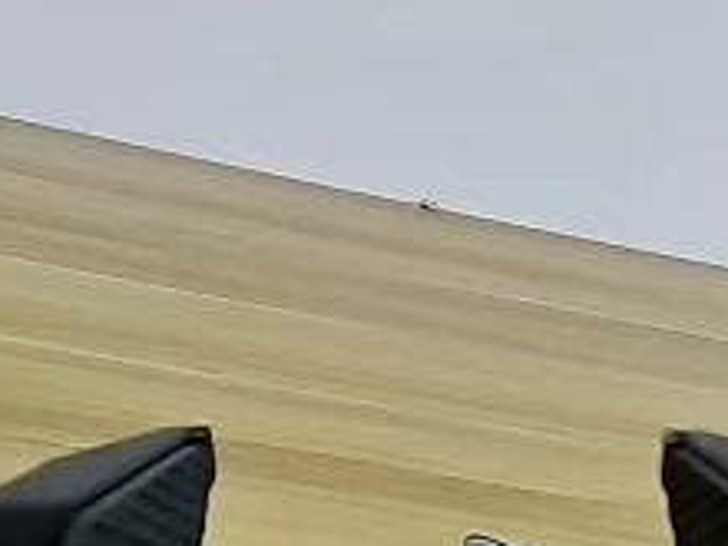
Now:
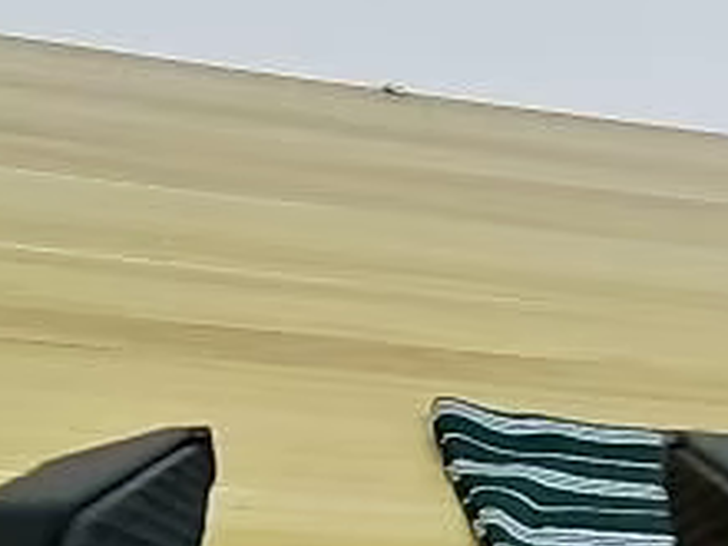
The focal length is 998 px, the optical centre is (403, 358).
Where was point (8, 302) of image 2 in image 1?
[71, 409]
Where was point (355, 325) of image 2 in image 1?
[392, 452]
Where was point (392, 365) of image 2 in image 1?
[423, 496]
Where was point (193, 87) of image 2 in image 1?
[244, 196]
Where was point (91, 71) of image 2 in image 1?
[149, 173]
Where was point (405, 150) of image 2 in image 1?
[441, 272]
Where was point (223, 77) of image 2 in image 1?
[272, 186]
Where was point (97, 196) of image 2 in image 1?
[153, 304]
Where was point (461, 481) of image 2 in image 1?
out of view
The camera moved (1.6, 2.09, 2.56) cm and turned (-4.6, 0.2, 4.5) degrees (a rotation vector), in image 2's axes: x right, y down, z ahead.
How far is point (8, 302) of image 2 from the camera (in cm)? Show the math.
Same point in image 1: (71, 409)
Lens distortion: small
Corrected for the turn = (71, 409) rotated by (4.6, -0.2, -4.5) degrees = (70, 355)
Shift in x = 70 - 8 = 62 px
Pixels from centre = 70 - 403 = -333 px
Depth = (focal length · move right - pixels from centre · move ahead) / shift = (998 · 1.6 - (-333) · 2.56) / 62 = (1596.8 - (-852.48)) / 62 = 2449.28 / 62 = 39.5 cm
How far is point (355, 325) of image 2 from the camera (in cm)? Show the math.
Same point in image 1: (392, 452)
Lens distortion: small
Corrected for the turn = (392, 452) rotated by (4.6, -0.2, -4.5) degrees = (393, 372)
Shift in y = 372 - 325 = 47 px
Pixels from centre = 372 - 358 = 14 px
Depth = (focal length · move down - pixels from centre · move ahead) / shift = (998 · 2.09 - 14 · 2.56) / 47 = (2085.82 - 35.84) / 47 = 2049.98 / 47 = 43.6 cm
